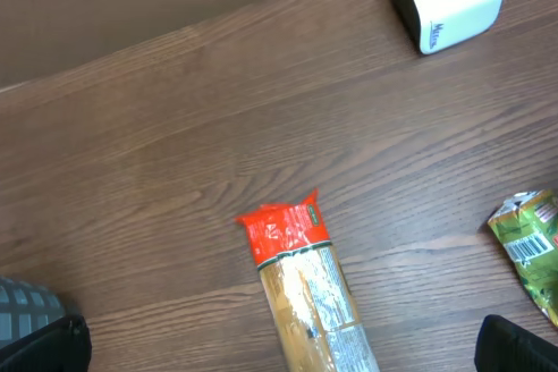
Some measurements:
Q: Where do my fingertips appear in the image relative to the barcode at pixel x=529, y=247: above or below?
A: The fingertips appear below the barcode at pixel x=529, y=247 in the image.
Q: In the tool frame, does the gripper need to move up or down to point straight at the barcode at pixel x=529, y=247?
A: Shift down.
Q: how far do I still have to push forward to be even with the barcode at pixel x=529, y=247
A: 19.7 centimeters from the fingertips.
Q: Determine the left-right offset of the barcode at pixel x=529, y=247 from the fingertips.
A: 21.8 centimeters to the right, roughly.
